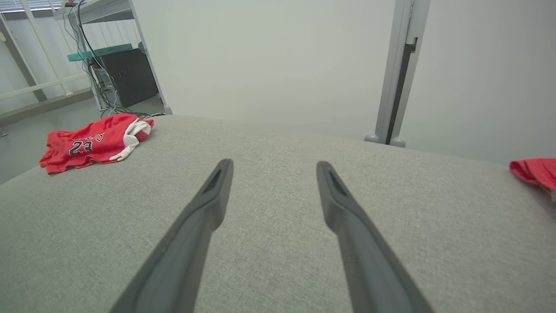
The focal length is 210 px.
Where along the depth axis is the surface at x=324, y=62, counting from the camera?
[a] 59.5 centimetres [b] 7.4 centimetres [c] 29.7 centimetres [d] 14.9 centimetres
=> a
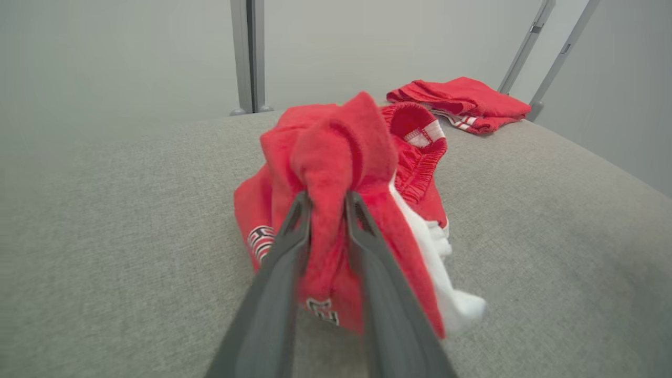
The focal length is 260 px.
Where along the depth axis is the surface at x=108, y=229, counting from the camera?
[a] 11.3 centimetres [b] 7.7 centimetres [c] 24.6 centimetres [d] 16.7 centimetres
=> d
